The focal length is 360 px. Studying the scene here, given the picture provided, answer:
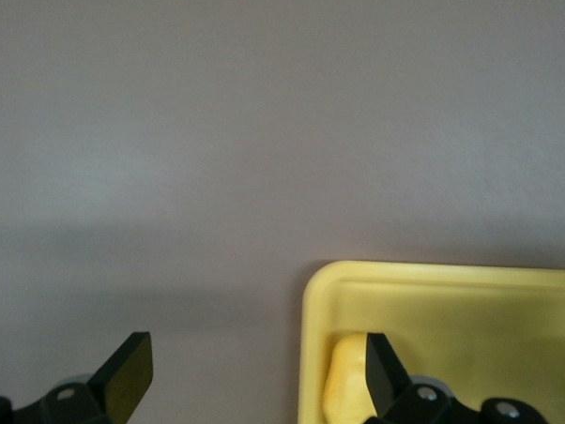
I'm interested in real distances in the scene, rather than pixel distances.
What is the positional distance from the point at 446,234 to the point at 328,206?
10.8 centimetres

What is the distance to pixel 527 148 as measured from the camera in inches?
12.57

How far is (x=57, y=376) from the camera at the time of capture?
358mm

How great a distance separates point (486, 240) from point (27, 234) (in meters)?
0.44

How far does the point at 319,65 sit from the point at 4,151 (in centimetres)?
31.9

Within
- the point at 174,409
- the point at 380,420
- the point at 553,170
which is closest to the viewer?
the point at 380,420

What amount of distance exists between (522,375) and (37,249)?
1.561 ft

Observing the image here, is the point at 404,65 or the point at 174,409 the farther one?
the point at 174,409

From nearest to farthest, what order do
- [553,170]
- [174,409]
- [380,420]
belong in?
[380,420] → [553,170] → [174,409]

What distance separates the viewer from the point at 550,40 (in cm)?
31.7

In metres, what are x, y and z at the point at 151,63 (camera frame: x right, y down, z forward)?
(-0.124, -0.141, 0.345)

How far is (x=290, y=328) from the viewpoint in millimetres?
340

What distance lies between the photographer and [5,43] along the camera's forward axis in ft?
1.17

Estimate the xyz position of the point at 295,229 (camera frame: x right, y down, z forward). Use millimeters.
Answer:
(12, 16, 337)

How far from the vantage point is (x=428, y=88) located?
1.068ft

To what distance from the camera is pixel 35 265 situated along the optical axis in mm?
358

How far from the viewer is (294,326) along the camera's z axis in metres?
0.34

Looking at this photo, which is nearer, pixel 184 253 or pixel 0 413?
pixel 0 413

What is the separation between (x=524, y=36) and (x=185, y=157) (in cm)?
32.1

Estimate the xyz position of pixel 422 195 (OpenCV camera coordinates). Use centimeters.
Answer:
(12.7, -1.5, 32.8)

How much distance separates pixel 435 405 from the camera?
9.8cm

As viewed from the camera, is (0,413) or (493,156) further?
(493,156)

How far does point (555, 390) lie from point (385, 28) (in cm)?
36.1
